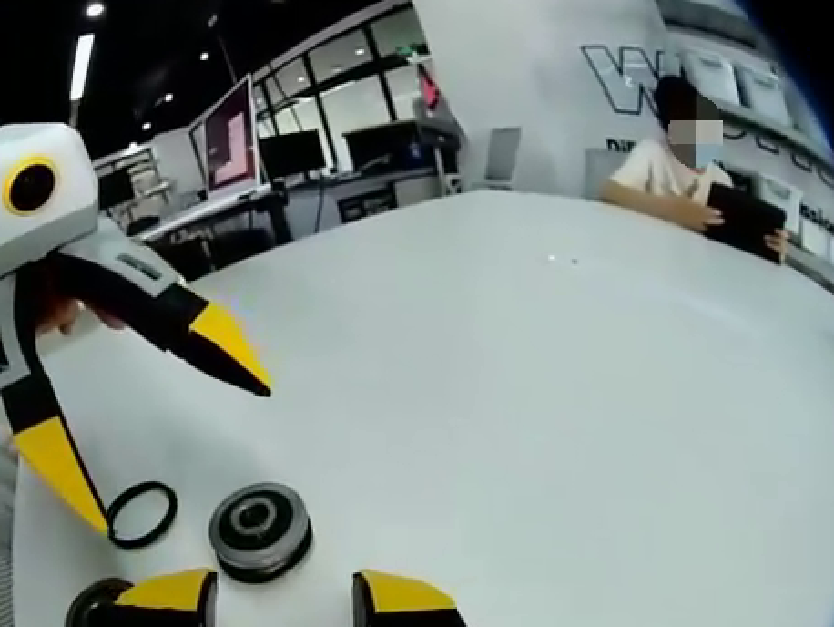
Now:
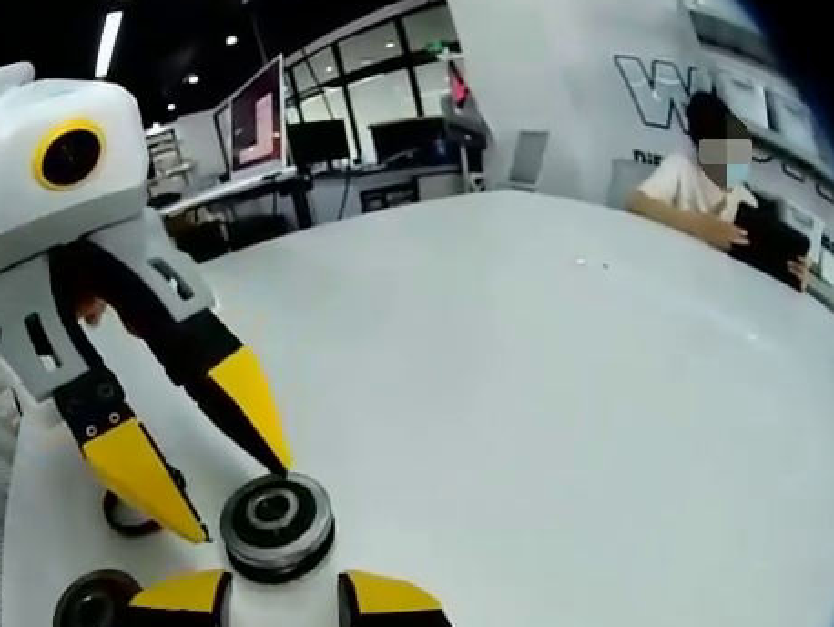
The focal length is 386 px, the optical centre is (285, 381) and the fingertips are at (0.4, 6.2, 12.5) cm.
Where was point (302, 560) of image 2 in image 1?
[283, 560]
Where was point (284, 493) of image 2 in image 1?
[264, 501]
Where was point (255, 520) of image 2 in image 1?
[239, 527]
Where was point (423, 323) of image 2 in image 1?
[396, 332]
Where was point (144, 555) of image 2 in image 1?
[142, 564]
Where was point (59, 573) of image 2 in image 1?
[65, 587]
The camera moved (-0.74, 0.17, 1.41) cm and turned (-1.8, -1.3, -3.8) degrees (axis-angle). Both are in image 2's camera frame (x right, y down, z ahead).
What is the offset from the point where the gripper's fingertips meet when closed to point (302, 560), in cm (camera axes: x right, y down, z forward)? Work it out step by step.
In image 1: (283, 560)
Lens distortion: too large to triangulate
Estimated depth ≈ 12.2 cm
Right of the camera ≈ 0.6 cm
Down from the camera ≈ 6.1 cm
Offset = (right, down, depth) - fingertips = (0.6, 6.1, 12.2) - (0.4, 6.2, 12.5) = (0.2, -0.1, -0.3) cm
Would the fingertips close on that exact spot? yes
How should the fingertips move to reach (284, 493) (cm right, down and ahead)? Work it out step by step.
In image 1: (264, 501)
Lens distortion: too large to triangulate
Estimated depth ≈ 13.8 cm
Right of the camera = (x - centre x) × depth / focal length = (284 - 285) × 13.8 / 386 = 0.0 cm
Down from the camera = (y - centre y) × depth / focal length = (493 - 381) × 13.8 / 386 = 4.0 cm
Offset = (right, down, depth) - fingertips = (0.0, 4.0, 13.8) - (0.4, 6.2, 12.5) = (-0.4, -2.2, 1.3) cm
Would the fingertips close on that exact spot? no
